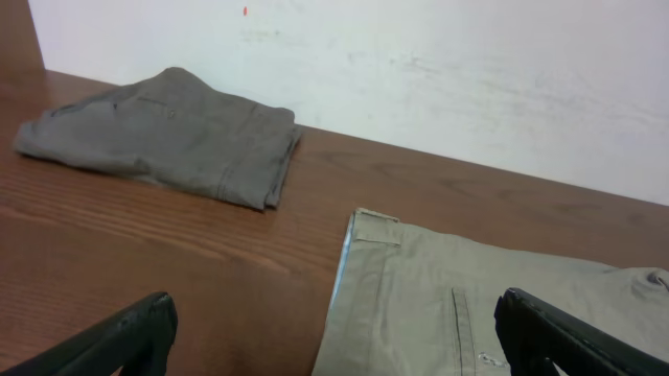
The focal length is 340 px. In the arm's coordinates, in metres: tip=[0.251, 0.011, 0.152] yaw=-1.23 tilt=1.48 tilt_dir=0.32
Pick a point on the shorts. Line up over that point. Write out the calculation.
Shorts: at (471, 303)
Going straight down, the gripper lands: below the image
Error right in the image: about 0.165 m
Error up in the image: about 0.151 m
Image right, in the arm's axes = (cos(yaw), sin(yaw)) = (cos(-1.23), sin(-1.23)) = (0.334, -0.942)
Image up, in the arm's axes = (-sin(yaw), cos(yaw)) = (0.942, 0.334)
Move = error right * image right + error up * image up = 0.165 * (0.334, -0.942) + 0.151 * (0.942, 0.334) = (0.197, -0.105) m
Goal = tip + move = (0.251, 0.011) + (0.197, -0.105) = (0.448, -0.094) m
Length of the move = sqrt(0.197^2 + (-0.105)^2) = 0.223 m
Lined up to begin with (within 0.02 m)? 0.223 >= 0.02, so no
